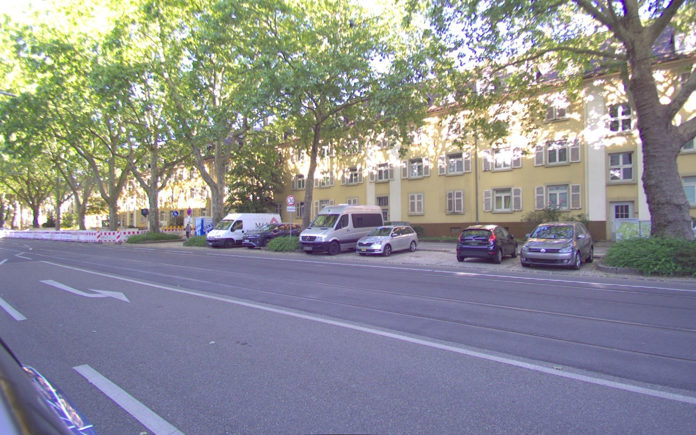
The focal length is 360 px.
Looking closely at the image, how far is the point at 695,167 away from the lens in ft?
64.8

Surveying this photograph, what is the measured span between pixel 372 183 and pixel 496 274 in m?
22.9

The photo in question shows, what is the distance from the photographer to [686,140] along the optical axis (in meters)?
11.7

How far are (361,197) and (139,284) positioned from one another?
25650 mm

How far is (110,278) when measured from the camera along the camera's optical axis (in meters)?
10.5

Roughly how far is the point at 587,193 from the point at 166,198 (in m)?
54.7

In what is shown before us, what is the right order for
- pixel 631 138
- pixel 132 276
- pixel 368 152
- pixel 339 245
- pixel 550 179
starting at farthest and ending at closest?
pixel 368 152
pixel 550 179
pixel 631 138
pixel 339 245
pixel 132 276

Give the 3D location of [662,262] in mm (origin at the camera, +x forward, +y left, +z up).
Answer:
(10551, -9330, -1325)

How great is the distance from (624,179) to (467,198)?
9.46 meters

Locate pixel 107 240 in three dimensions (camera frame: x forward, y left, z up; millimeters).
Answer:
(38006, 24754, -2458)

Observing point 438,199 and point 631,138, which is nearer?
point 631,138

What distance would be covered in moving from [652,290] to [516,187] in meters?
19.1

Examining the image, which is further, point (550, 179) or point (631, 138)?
point (550, 179)

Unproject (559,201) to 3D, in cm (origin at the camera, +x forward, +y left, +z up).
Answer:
(2390, -1432, 95)

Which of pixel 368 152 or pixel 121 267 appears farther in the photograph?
pixel 368 152

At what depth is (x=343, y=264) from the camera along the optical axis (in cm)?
1408

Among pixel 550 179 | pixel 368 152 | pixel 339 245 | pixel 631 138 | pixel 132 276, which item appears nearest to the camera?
pixel 132 276

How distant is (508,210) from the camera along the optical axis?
84.9ft

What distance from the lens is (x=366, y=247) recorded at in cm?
1736

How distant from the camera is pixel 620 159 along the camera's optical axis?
88.0 feet

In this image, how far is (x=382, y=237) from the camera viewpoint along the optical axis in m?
17.7

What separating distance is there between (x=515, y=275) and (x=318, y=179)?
2838 centimetres

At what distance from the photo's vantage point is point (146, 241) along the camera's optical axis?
3274cm
